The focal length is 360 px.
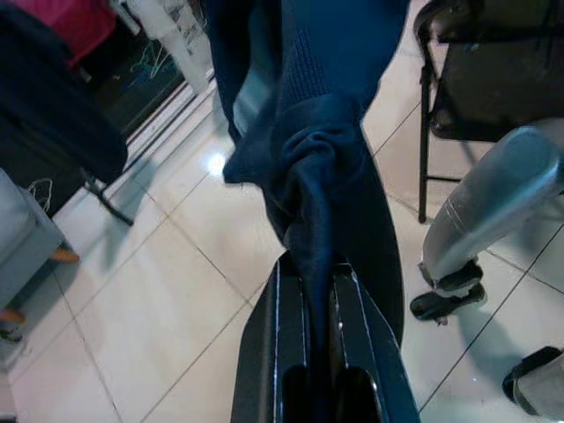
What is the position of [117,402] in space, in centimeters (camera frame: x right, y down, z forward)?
(-49.3, 57.6, 105.7)

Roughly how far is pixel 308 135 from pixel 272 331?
49 millimetres

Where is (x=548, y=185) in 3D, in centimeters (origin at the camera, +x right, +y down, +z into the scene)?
(29.9, -2.6, 39.9)

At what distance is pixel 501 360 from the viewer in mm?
793

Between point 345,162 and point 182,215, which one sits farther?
point 182,215

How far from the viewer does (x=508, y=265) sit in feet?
2.91

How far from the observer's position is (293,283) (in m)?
0.08

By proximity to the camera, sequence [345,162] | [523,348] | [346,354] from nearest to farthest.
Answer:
1. [346,354]
2. [345,162]
3. [523,348]

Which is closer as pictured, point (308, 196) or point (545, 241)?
point (308, 196)

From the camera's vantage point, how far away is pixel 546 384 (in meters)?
0.50

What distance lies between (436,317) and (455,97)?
52.0 centimetres

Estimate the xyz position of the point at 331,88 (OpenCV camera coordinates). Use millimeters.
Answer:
(14, -34, 101)

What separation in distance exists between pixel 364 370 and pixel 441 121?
0.81 m

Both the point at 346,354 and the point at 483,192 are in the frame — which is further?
the point at 483,192

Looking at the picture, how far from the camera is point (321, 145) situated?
8.9 centimetres

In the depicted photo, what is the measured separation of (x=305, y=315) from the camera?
7.3 centimetres

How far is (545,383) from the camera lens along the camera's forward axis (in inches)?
19.91

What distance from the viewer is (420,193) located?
0.88m

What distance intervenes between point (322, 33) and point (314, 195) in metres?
0.05

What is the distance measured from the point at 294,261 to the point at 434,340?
0.91 meters

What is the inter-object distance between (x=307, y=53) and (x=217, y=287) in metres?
1.10

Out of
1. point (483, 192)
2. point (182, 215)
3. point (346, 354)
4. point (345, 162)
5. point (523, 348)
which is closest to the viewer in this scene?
point (346, 354)

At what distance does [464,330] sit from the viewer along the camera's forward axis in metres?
0.85
